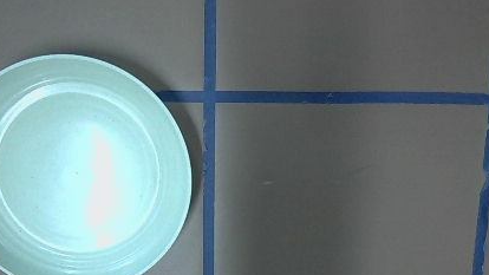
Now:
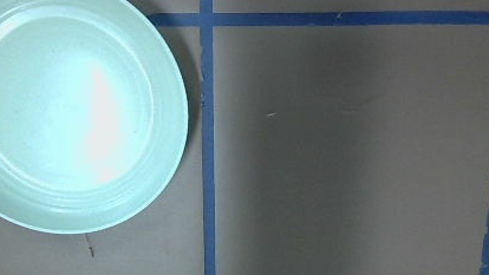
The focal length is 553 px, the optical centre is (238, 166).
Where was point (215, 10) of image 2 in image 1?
[217, 88]
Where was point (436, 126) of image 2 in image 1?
[420, 196]
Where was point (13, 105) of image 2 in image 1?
[28, 171]
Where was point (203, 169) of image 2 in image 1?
[204, 233]
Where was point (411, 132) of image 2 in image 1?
[397, 201]
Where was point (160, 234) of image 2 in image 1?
out of view
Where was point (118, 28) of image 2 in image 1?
[129, 103]
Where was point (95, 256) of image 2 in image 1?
out of view
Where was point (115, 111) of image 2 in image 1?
[123, 178]
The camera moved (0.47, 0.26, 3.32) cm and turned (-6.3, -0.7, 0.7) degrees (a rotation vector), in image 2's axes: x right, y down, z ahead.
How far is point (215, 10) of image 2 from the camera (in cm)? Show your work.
In image 1: (217, 88)
Lens distortion: small
Without the rotation = (217, 88) rotated by (6.3, 0.7, -0.7) degrees = (222, 25)
Parallax in y = 25 - 10 = 15 px
Pixels from centre = 25 - 166 = -141 px
Depth = (focal length * move down - pixels from centre * move ahead) / parallax = (553 * 0.26 - (-141) * 3.32) / 15 = (143.78 - (-468.12)) / 15 = 611.9 / 15 = 40.8 cm
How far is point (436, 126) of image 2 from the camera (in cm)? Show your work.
In image 1: (420, 196)
Lens distortion: small
Without the rotation = (420, 196) rotated by (6.3, 0.7, -0.7) degrees = (428, 133)
Parallax in x = 428 - 436 = -8 px, too small to triangulate
Depth ≈ 43.8 cm
